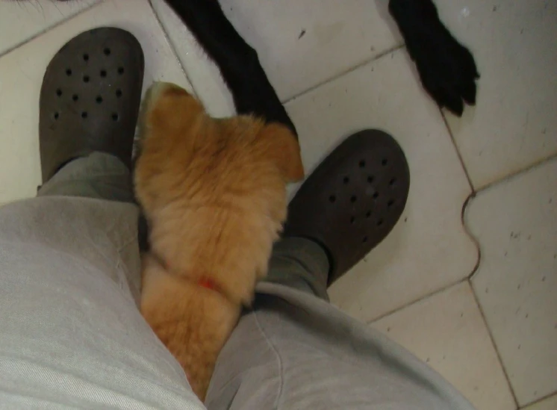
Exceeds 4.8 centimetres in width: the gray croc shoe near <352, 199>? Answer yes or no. Yes
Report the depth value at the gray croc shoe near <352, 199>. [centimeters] About 81.1 centimetres
